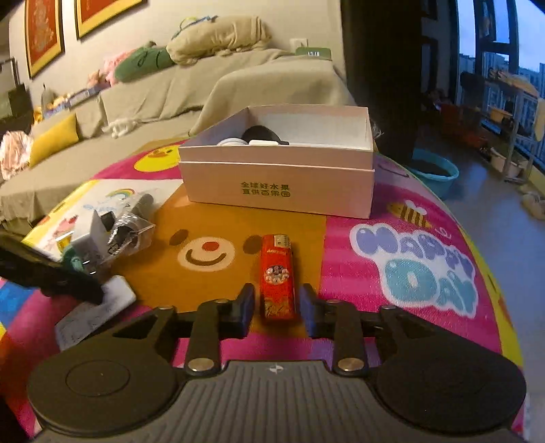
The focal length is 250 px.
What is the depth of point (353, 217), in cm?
23.5
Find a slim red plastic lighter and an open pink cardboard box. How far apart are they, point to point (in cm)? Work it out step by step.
Slim red plastic lighter: pixel (278, 277), depth ≈ 17.1 cm
Open pink cardboard box: pixel (278, 182), depth ≈ 23.6 cm
Difference across the image ≈ 7.6 cm
Depth difference = 23.6 - 17.1 = 6.5 cm
Distance = √(difference across the image² + depth difference²) = √(7.6² + 6.5²) = 10.0 cm
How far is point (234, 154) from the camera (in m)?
0.232
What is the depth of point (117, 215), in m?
0.274
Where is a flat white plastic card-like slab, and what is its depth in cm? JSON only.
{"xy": [118, 295], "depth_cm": 16.5}
